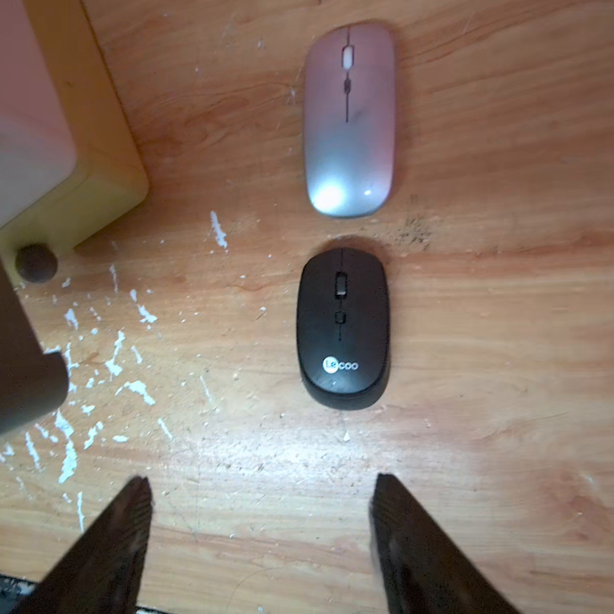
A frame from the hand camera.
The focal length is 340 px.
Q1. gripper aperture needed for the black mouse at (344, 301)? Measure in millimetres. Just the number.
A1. 57

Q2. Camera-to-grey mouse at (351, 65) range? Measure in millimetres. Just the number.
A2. 208

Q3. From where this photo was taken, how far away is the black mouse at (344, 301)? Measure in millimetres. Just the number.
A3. 214

